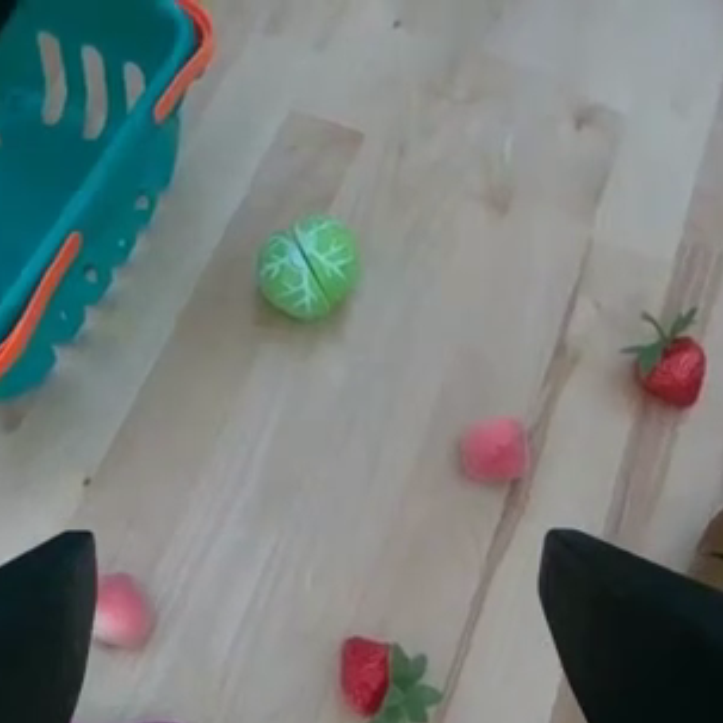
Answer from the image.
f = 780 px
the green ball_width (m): 0.051
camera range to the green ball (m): 0.375
